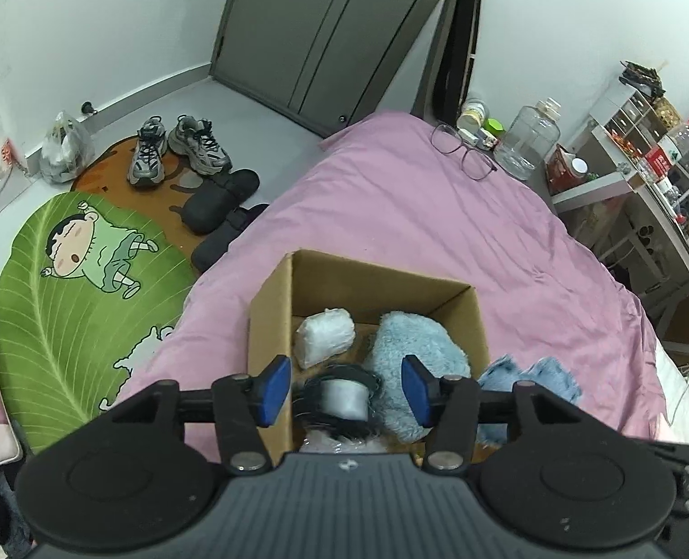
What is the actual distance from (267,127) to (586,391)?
50.56 inches

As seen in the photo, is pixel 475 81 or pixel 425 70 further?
pixel 475 81

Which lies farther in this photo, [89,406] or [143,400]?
[89,406]

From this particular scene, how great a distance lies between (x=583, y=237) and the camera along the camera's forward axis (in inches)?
35.43

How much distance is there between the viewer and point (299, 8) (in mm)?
931

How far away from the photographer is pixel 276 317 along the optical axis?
7.68 inches

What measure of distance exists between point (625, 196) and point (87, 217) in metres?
1.595

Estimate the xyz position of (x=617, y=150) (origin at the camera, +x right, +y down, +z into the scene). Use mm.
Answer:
(667, -318, 577)

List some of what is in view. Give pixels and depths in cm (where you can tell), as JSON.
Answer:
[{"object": "glass jar", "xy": [529, 139]}, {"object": "green cartoon rug", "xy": [79, 279], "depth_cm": 61.7}, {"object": "open cardboard box", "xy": [278, 297], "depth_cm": 19.6}, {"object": "fluffy light-blue plush", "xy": [414, 342], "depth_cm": 23.1}, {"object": "pink bed cover", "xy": [441, 216], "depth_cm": 45.4}]

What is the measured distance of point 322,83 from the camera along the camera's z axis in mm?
1122

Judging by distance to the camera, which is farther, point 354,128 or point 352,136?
point 354,128

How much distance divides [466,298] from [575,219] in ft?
3.106

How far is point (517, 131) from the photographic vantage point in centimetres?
69.6

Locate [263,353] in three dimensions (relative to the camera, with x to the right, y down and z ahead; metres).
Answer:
(-0.050, 0.046, 0.202)

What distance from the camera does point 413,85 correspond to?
1015 mm

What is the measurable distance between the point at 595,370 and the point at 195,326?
0.554 m

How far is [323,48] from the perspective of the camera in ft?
3.347

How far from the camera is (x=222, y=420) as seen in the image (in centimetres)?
7.4
